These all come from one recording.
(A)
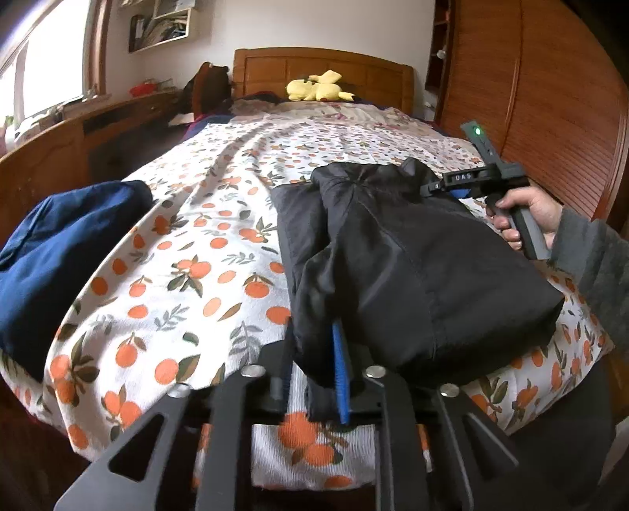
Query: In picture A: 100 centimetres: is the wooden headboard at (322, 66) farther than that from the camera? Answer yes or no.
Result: yes
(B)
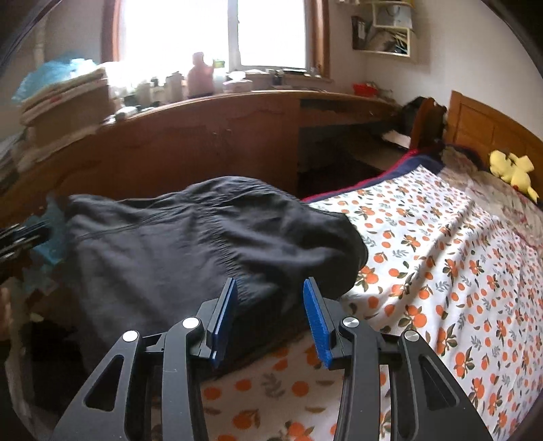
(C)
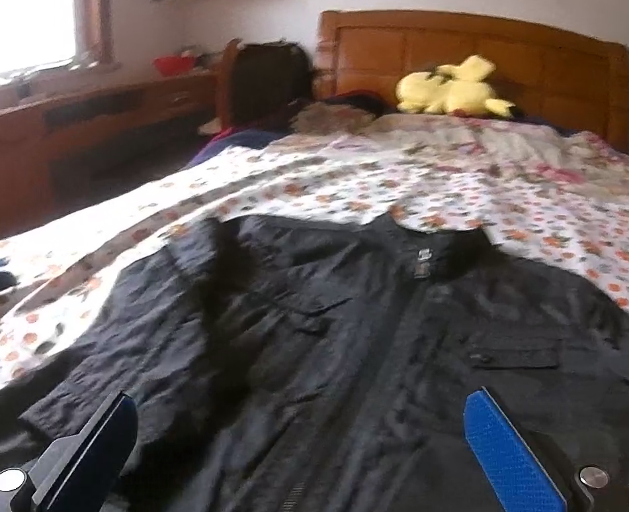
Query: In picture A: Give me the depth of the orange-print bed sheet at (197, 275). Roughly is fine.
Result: The orange-print bed sheet at (197, 275) is at a depth of 23 centimetres.
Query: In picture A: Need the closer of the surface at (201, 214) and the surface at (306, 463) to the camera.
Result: The nearer to the camera, of the surface at (201, 214) and the surface at (306, 463), is the surface at (306, 463).
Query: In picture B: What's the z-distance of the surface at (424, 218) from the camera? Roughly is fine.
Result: The estimated depth of the surface at (424, 218) from the camera is 47 centimetres.
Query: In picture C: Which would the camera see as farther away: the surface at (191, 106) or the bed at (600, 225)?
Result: Of the surface at (191, 106) and the bed at (600, 225), the camera is farther from the surface at (191, 106).
